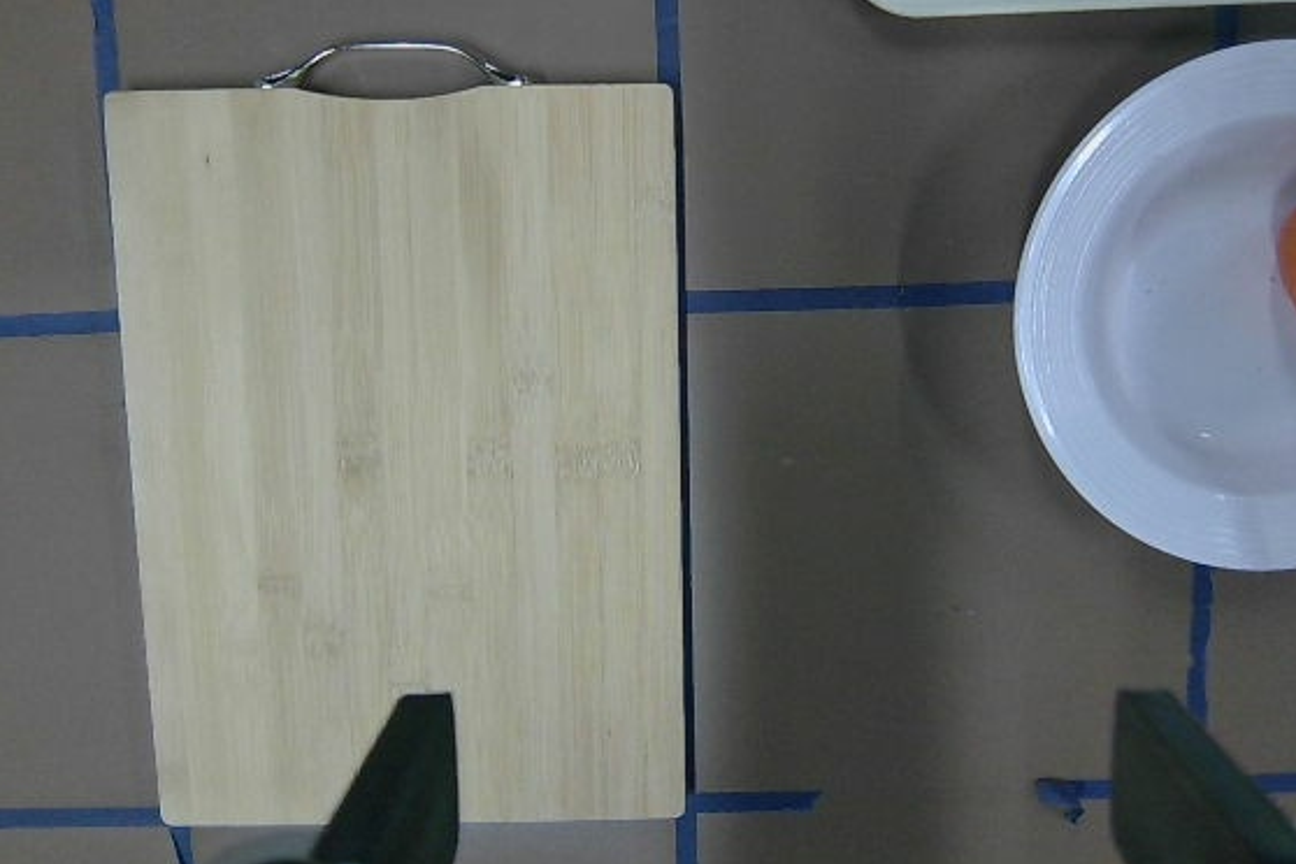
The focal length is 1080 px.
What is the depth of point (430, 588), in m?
0.478
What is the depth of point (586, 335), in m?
0.464
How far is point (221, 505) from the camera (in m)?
0.472
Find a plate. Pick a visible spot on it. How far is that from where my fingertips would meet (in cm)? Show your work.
Where the fingertips would meet: pixel (774, 720), depth ≈ 16.0 cm
Plate: pixel (1246, 447), depth ≈ 47.6 cm
Forward = object depth - fingertip depth = 47.6 - 16.0 = 31.6 cm
Right of the fingertips ≈ 23.3 cm
Down from the fingertips ≈ -0.7 cm
Distance = √(forward² + right² + down²) = √(31.6² + 23.3² + (-0.7)²) = 39.3 cm
